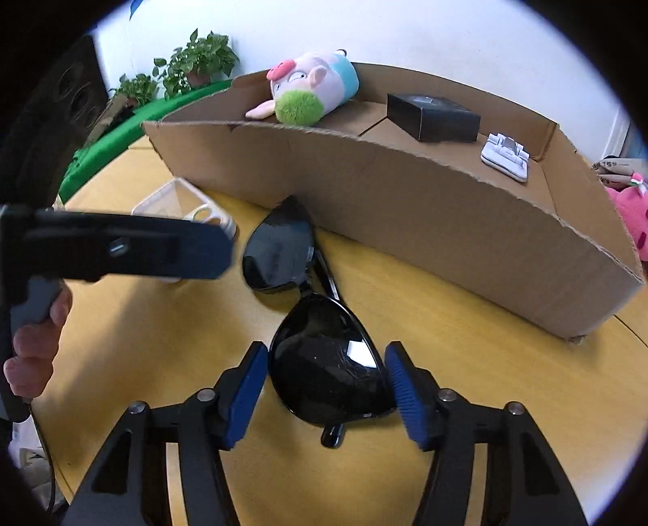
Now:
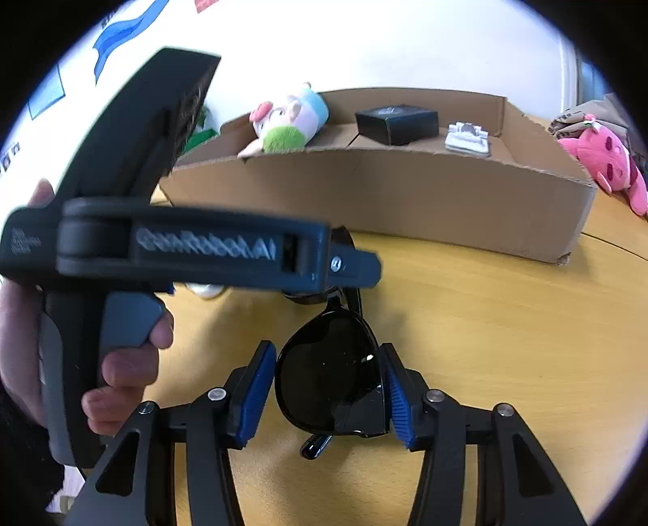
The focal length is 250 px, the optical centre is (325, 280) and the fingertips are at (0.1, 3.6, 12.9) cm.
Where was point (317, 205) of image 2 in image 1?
[311, 200]
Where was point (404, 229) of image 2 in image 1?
[408, 253]
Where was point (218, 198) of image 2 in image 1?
[203, 165]
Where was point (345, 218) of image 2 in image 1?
[340, 222]
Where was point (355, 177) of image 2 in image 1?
[362, 177]
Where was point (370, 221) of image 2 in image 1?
[371, 234]
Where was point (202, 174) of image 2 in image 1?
[188, 135]
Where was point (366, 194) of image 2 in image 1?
[373, 202]
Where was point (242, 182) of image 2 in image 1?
[229, 152]
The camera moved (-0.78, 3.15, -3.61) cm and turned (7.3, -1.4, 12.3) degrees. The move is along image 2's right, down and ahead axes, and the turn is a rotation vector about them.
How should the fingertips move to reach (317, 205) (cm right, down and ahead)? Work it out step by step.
Match in image 1: (311, 200)
Lens distortion: small
Without the rotation = (311, 200) rotated by (-7.3, 1.4, -12.3) degrees = (305, 238)
Parallax in y = 238 - 205 = 33 px
Pixels from centre = 238 - 280 = -42 px
Depth = (focal length × move down - pixels from centre × move ahead) / parallax = (250 × 3.15 - (-42) × (-3.61)) / 33 = (787.5 - 151.62) / 33 = 635.88 / 33 = 19.3 cm
Right of the camera ≈ -0.7 cm
Down from the camera ≈ -6.0 cm
Offset = (right, down, depth) - fingertips = (-0.7, -6.0, 19.3) - (0.1, 3.6, 12.9) = (-0.8, -9.6, 6.4) cm
Would closing now pinch that exact spot? no
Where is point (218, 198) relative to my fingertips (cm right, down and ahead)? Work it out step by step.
Match in image 1: (203, 165)
Lens distortion: too large to triangulate
Depth by eye ≈ 22.9 cm
Right of the camera ≈ -11.0 cm
Down from the camera ≈ -8.4 cm
Offset = (right, down, depth) - fingertips = (-11.0, -8.4, 22.9) - (0.1, 3.6, 12.9) = (-11.1, -12.0, 10.0) cm
Would closing now pinch that exact spot? no
